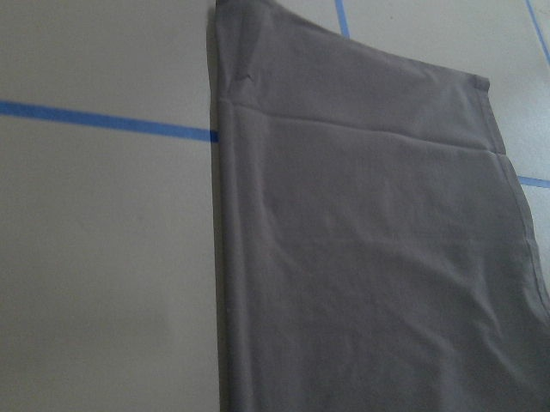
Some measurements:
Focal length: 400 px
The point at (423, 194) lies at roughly 0.373 m from the camera.
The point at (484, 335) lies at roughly 0.347 m from the camera.
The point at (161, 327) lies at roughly 0.235 m from the camera.
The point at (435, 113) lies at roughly 0.424 m from the camera.
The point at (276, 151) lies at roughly 0.313 m from the camera.
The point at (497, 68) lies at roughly 0.516 m from the camera.
